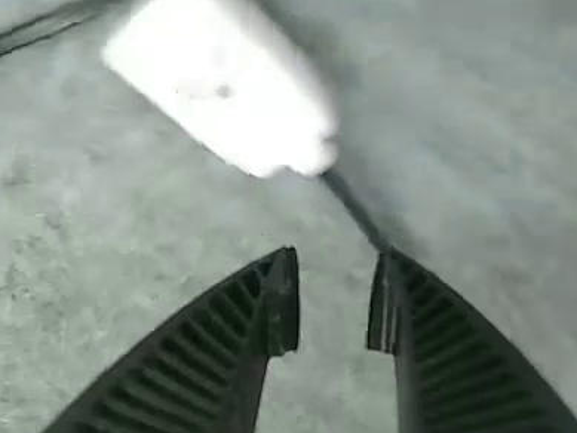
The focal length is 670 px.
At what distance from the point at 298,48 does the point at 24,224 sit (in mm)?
102

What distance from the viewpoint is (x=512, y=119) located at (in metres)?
0.174

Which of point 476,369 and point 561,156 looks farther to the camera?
point 561,156

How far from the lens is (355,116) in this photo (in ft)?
0.592

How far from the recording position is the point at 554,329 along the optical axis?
0.209 metres

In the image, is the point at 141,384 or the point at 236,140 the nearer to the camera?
the point at 141,384

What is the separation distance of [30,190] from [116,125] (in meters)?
0.036

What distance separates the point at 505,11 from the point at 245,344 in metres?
0.108

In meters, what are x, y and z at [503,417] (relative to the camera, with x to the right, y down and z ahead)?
(0.029, 0.027, 0.089)

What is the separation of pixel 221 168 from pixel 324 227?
1.37 inches

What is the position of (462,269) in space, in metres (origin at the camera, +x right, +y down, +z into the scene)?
(0.053, 0.016, 0.202)

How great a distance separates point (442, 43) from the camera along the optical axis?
0.166m

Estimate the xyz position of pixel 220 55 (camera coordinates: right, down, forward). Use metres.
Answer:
(-0.016, -0.037, 0.155)

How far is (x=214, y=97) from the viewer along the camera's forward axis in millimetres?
161

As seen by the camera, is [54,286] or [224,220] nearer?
[224,220]

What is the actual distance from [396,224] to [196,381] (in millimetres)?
111

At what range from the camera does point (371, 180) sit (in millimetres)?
190

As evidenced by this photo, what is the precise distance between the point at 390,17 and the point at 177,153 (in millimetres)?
72

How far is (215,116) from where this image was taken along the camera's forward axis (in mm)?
164

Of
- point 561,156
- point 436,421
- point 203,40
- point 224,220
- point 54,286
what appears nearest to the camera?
point 436,421

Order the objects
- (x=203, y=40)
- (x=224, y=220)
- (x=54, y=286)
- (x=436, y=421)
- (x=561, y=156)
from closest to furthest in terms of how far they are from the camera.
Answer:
(x=436, y=421), (x=203, y=40), (x=561, y=156), (x=224, y=220), (x=54, y=286)

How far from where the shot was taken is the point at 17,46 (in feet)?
0.599

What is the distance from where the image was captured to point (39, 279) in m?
0.223
